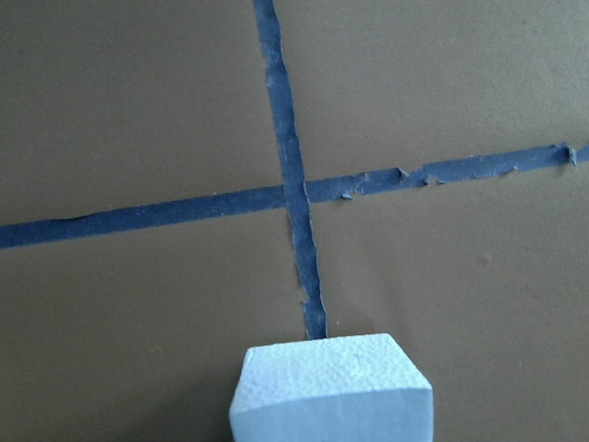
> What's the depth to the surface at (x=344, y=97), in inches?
7.4
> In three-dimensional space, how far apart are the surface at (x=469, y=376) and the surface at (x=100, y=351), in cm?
16.1
